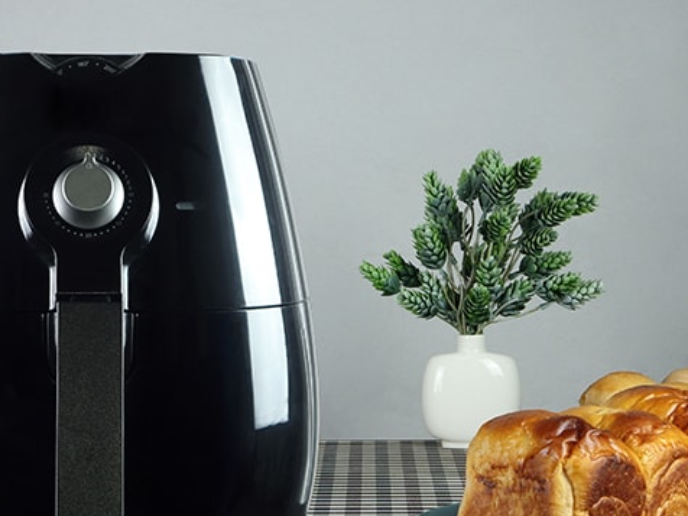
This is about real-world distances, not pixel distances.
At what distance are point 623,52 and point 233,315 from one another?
181 cm

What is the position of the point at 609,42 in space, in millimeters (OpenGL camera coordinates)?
(482, 392, -2311)

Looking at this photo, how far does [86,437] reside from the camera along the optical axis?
1.98 feet

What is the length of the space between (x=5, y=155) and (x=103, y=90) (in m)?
0.06

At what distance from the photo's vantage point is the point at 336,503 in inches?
35.8

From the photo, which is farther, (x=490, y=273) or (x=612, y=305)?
(x=612, y=305)

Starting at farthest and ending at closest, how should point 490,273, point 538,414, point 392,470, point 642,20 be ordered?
point 642,20 → point 490,273 → point 392,470 → point 538,414

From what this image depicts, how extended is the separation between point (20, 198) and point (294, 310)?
0.52ft

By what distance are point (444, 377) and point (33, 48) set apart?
1353 mm

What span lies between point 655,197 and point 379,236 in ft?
1.69

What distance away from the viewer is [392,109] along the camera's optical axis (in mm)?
2336

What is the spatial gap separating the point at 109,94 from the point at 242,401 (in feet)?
0.55

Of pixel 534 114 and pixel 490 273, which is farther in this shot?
pixel 534 114

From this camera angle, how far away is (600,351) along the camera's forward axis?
2.39 metres

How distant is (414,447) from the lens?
1202mm

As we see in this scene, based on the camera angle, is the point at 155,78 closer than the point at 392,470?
Yes

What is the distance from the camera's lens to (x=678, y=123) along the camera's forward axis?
7.63 ft

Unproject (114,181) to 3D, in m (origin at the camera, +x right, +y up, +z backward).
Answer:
(-0.11, 0.04, -0.61)

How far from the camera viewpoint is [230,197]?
64cm

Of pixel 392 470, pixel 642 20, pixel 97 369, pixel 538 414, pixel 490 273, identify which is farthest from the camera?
pixel 642 20

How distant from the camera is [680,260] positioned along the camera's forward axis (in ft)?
7.75

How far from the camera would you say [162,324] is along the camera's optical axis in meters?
0.61

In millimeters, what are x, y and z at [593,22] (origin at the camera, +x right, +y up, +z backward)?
(453, 428, -2312)
